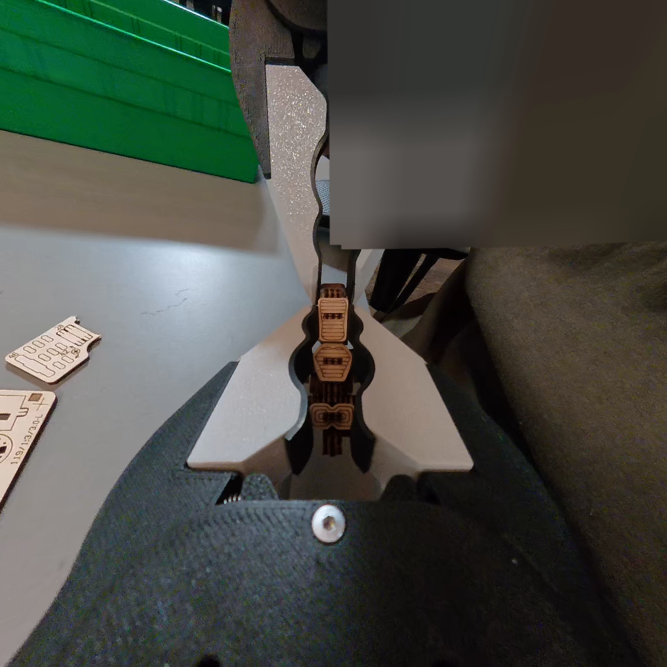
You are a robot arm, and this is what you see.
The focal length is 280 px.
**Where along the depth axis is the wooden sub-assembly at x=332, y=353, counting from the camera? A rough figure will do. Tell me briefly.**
I'd say 132 mm.

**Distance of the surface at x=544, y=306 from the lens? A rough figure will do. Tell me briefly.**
I'd estimate 135 mm.

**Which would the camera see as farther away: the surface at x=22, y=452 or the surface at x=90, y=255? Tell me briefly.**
The farther one is the surface at x=90, y=255.

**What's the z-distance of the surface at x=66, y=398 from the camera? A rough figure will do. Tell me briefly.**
About 147 mm from the camera.

